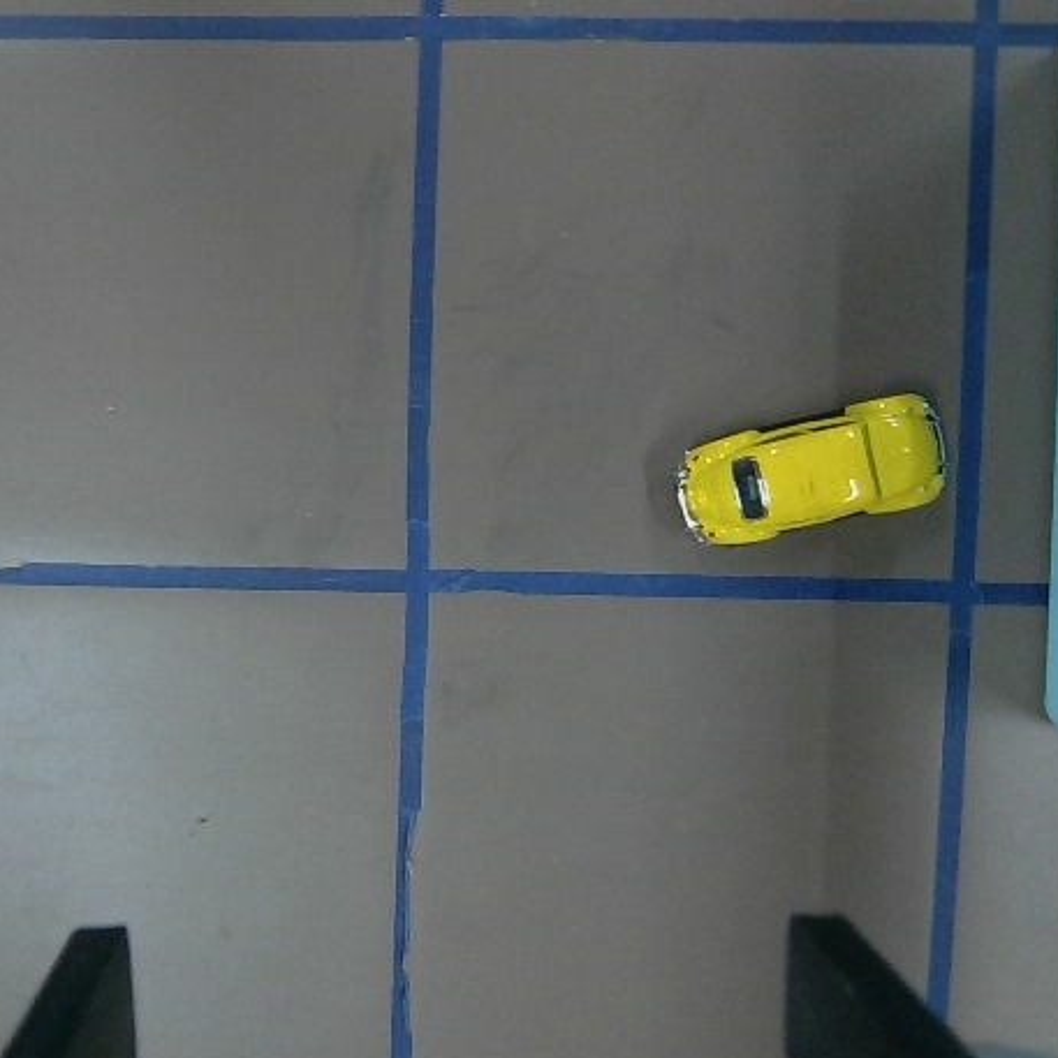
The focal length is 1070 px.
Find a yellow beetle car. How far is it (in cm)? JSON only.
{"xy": [869, 457], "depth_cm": 43.6}
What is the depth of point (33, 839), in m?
0.487
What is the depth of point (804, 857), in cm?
47.7
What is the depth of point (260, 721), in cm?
48.1
